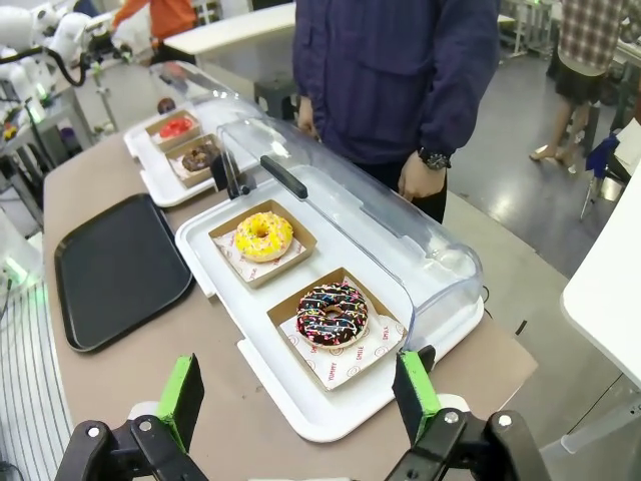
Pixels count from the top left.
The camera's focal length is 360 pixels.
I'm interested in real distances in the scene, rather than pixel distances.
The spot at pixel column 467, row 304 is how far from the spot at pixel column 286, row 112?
94.8in.

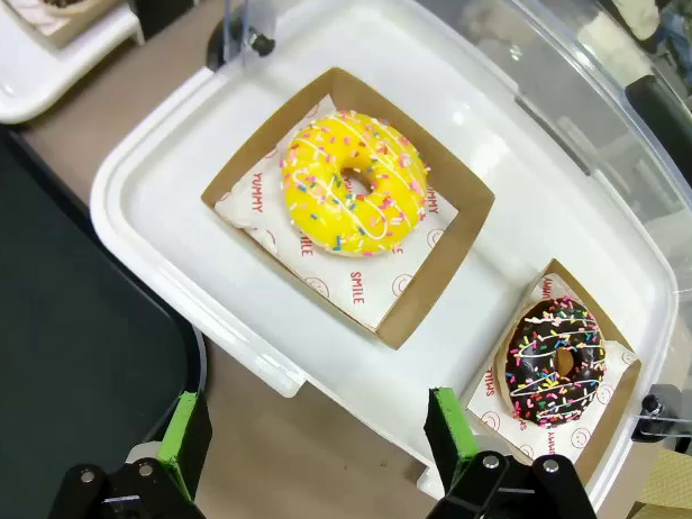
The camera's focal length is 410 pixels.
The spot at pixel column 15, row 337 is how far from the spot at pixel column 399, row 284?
10.5in.

